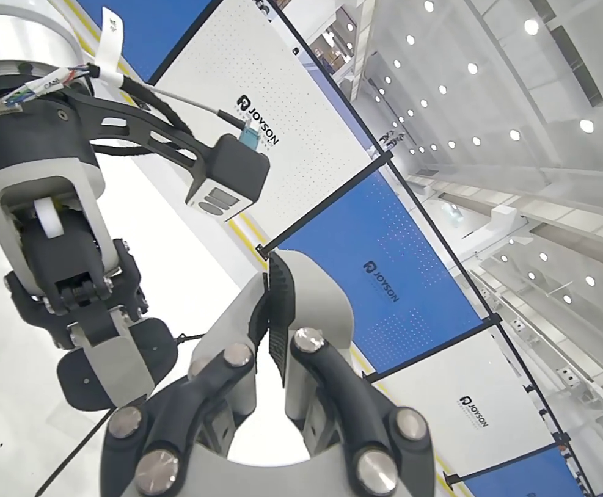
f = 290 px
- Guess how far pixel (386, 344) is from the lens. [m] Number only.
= 1.82
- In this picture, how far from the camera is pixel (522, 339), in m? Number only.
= 4.36
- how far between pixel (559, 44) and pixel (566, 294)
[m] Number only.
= 3.13
